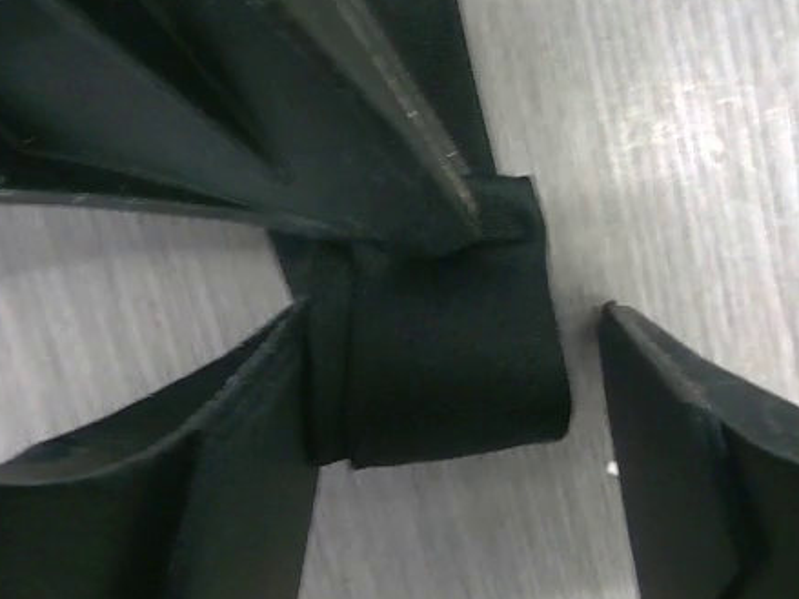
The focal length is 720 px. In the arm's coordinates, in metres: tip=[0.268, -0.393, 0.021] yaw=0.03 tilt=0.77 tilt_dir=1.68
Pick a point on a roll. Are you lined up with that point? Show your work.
Roll: at (435, 374)
Spot straight below the gripper: (467, 317)
Error right in the image ≈ -0.005 m
Error up in the image ≈ -0.009 m
Image right, in the arm's axes = (cos(yaw), sin(yaw)) = (cos(0.03), sin(0.03)) = (1.000, 0.030)
Image up, in the arm's axes = (-sin(yaw), cos(yaw)) = (-0.030, 1.000)
Move = error right * image right + error up * image up = -0.005 * (1.000, 0.030) + (-0.009) * (-0.030, 1.000) = (-0.005, -0.009) m
New position = tip + move = (0.268, -0.393) + (-0.005, -0.009) = (0.263, -0.402) m
Length of the move = sqrt((-0.005)^2 + (-0.009)^2) = 0.010 m
Lined up (within 0.02 m)? 0.010 < 0.02, so yes
